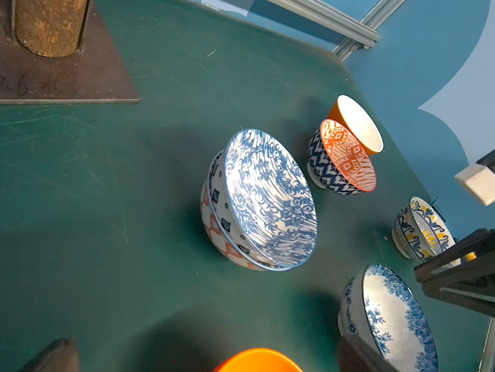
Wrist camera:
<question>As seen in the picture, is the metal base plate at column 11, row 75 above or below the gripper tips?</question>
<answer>above</answer>
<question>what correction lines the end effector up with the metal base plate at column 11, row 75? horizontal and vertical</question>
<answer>left by 163 millimetres and up by 62 millimetres</answer>
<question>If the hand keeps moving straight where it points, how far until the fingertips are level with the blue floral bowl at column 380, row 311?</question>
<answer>152 millimetres</answer>
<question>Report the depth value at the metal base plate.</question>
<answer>224 millimetres</answer>
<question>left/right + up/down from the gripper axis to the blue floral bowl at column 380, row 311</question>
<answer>right by 197 millimetres and down by 173 millimetres</answer>
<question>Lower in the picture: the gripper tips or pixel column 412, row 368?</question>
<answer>pixel column 412, row 368</answer>
